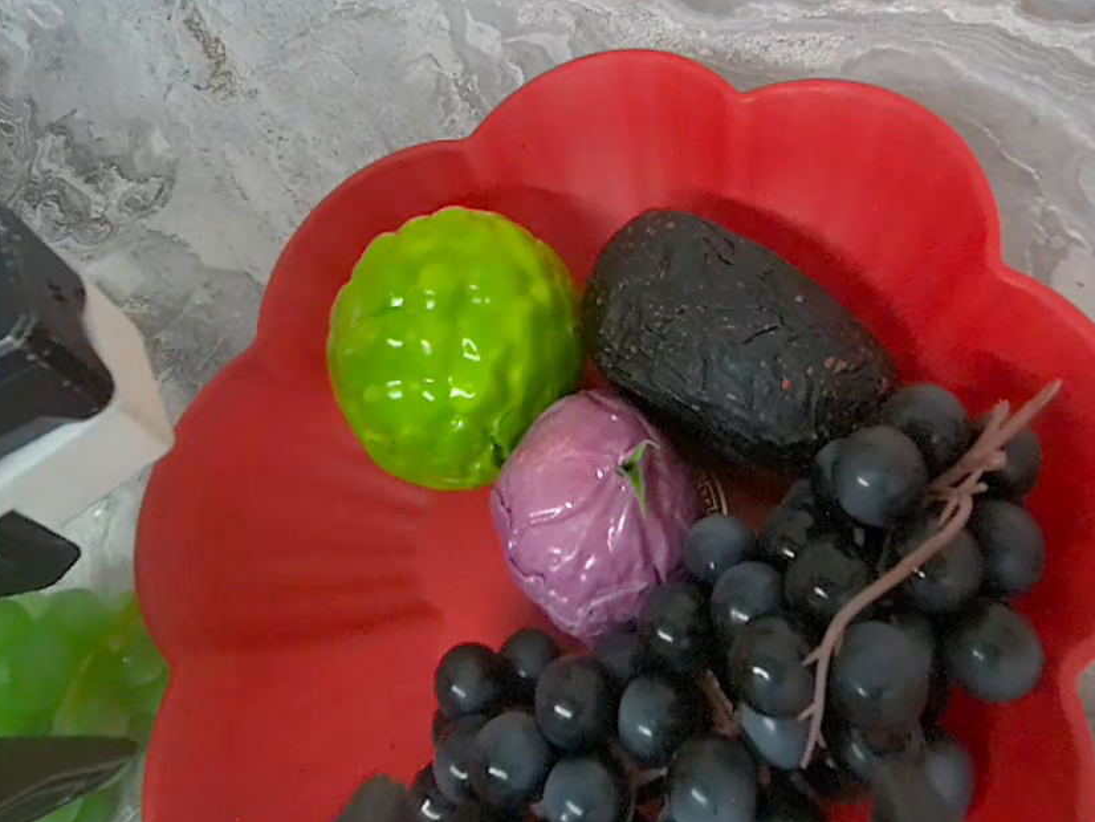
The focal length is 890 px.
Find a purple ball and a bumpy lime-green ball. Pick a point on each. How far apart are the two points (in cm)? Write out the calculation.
Purple ball: at (590, 501), depth ~ 21.0 cm
Bumpy lime-green ball: at (458, 352), depth ~ 22.3 cm
Gap in the image plane ~ 4.7 cm
Depth gap = 22.3 - 21.0 = 1.3 cm
Total distance = sqrt(gap in the image plane**2 + depth gap**2) = sqrt(4.7**2 + 1.3**2) = 4.9 cm
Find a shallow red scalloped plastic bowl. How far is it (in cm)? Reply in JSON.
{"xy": [316, 573], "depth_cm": 26.5}
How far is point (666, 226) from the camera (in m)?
0.23
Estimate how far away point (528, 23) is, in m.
0.37
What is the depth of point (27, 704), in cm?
23.2
